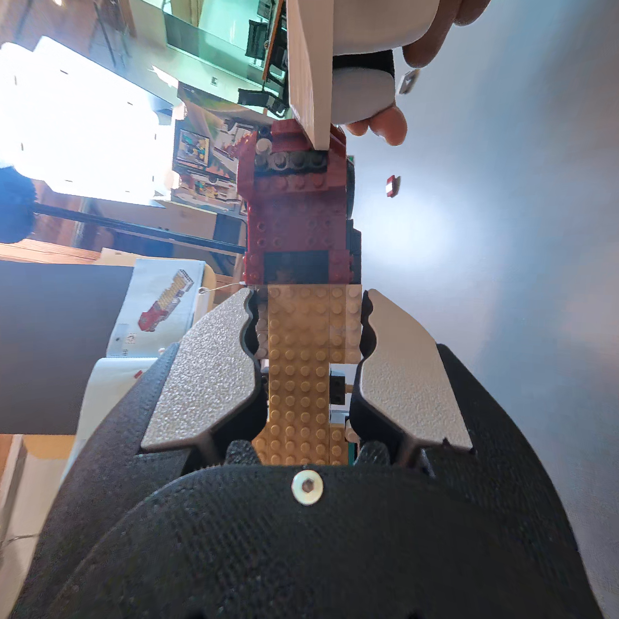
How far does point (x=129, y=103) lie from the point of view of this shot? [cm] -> 60 cm
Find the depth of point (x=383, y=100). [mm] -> 144 mm
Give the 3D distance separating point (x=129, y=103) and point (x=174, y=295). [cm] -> 50 cm
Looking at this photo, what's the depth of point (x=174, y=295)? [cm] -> 46 cm
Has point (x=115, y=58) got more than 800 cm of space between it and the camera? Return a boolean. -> false
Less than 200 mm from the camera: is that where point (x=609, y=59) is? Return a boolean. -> true
